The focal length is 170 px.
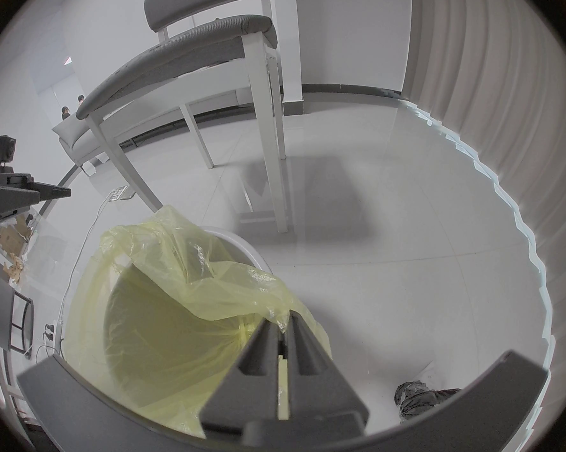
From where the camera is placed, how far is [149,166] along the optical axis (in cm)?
84.5

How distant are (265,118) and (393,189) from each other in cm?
52.0

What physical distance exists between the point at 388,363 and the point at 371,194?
48.3 cm

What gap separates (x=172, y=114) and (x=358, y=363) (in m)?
1.601

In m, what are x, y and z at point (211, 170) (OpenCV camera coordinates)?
(-0.323, -0.252, 0.693)

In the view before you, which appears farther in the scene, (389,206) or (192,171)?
(192,171)

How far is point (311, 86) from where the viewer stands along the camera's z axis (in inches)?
53.10

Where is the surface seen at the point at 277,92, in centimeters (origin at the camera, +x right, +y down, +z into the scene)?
(-1.8, -44.5, 46.2)

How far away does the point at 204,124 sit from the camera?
1119 mm

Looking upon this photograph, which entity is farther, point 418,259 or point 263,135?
point 418,259

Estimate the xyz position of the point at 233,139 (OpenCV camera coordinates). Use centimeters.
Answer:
(-27.8, -49.0, 85.6)

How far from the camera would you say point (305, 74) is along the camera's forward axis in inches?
49.52

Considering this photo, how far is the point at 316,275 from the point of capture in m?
0.381

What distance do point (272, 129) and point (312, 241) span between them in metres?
0.291

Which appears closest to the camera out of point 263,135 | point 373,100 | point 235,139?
point 263,135

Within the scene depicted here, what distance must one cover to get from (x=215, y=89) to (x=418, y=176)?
0.757 metres

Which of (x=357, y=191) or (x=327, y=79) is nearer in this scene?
(x=357, y=191)

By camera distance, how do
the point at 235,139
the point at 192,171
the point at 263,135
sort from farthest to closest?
the point at 235,139 > the point at 192,171 > the point at 263,135

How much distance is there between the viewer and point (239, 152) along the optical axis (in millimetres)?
758

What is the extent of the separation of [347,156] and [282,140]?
0.283 metres

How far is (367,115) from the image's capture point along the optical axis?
96.4 cm

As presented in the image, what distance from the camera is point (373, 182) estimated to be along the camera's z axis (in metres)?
0.548

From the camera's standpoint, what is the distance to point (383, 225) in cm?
44.1
